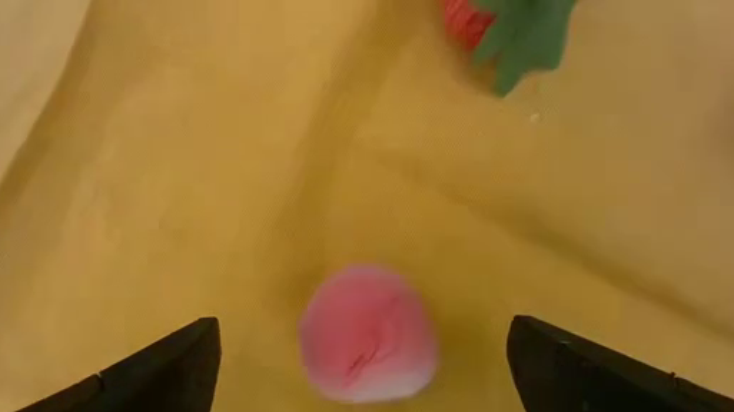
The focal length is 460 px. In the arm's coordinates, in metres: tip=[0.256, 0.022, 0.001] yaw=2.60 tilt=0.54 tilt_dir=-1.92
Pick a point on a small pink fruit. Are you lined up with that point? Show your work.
Small pink fruit: pixel (368, 334)
Where the gripper would land: (354, 343)
Error right in the image ~ 0.003 m
Error up in the image ~ 0.002 m
Image right, in the arm's axes = (cos(yaw), sin(yaw)) = (cos(2.60), sin(2.60)) = (-0.857, 0.516)
Image up, in the arm's axes = (-sin(yaw), cos(yaw)) = (-0.516, -0.857)
Move = error right * image right + error up * image up = 0.003 * (-0.857, 0.516) + 0.002 * (-0.516, -0.857) = (-0.004, 0.000) m
New position = tip + move = (0.256, 0.022) + (-0.004, 0.000) = (0.252, 0.022) m
Distance to move = sqrt((-0.004)**2 + 0.000**2) = 0.004 m
Lined up (within 0.02 m)? 0.004 < 0.02, so yes
